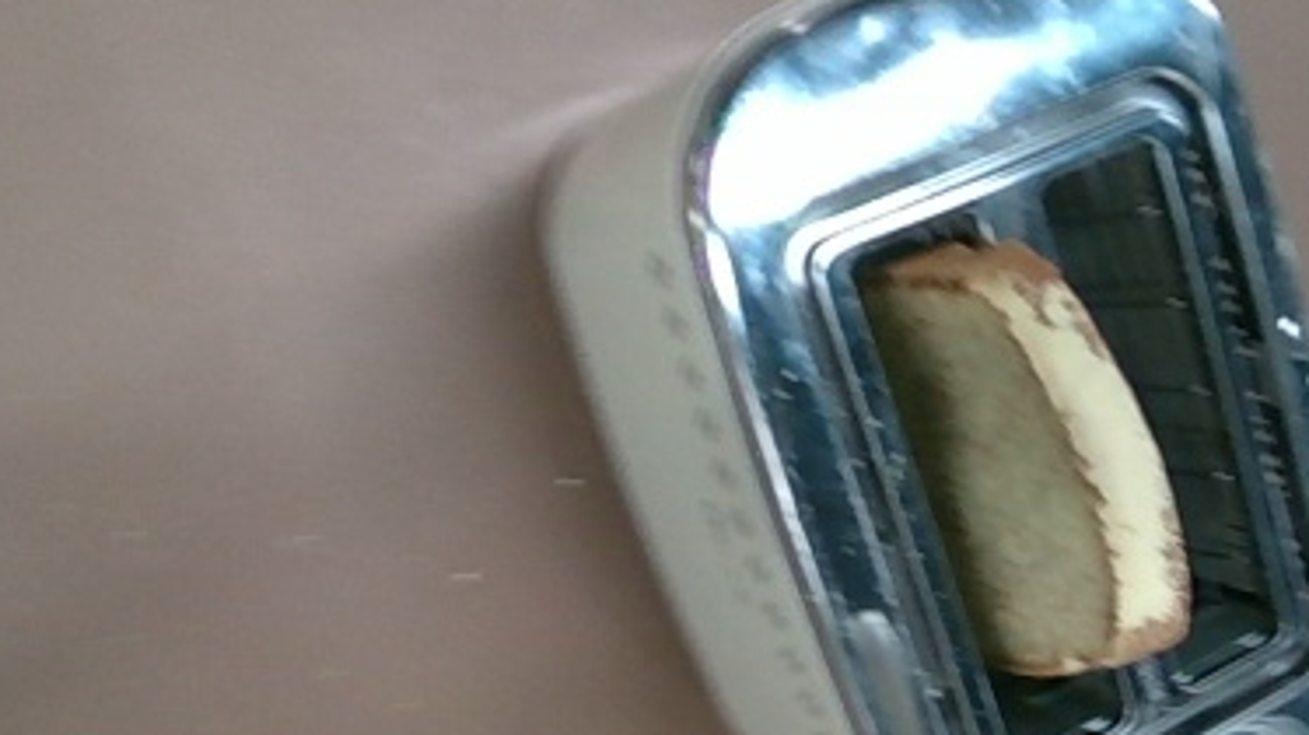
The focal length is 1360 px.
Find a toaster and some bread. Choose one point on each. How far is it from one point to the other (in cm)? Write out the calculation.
Toaster: pixel (1023, 85), depth ≈ 31.1 cm
Bread: pixel (1023, 421), depth ≈ 29.7 cm
Offset in the image plane ≈ 7.9 cm
Depth offset = 31.1 - 29.7 = 1.4 cm
Straight-line distance = sqrt(offset in the image plane^2 + depth offset^2) = sqrt(7.9^2 + 1.4^2) = 8.0 cm
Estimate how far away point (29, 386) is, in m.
0.42
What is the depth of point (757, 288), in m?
0.30
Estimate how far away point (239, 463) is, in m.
0.44
